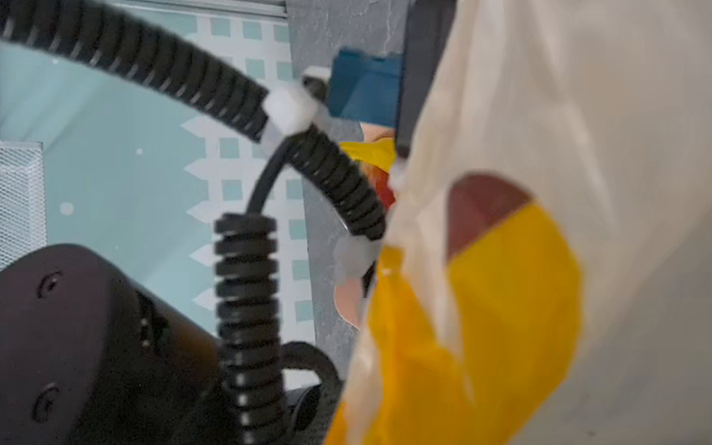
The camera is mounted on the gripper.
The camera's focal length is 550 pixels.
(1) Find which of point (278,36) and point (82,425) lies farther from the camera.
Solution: Point (278,36).
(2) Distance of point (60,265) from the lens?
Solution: 12.3cm.
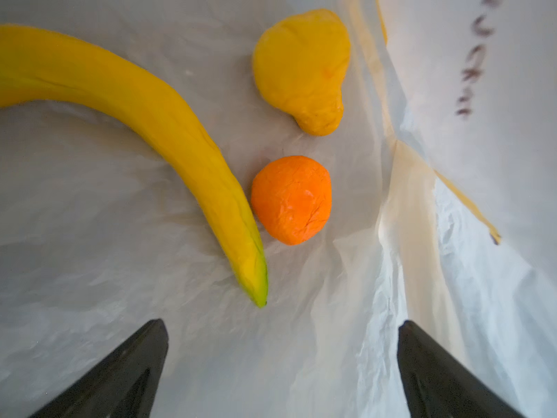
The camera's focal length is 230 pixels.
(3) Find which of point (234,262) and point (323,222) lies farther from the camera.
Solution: Point (323,222).
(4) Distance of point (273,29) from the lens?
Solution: 13.7cm.
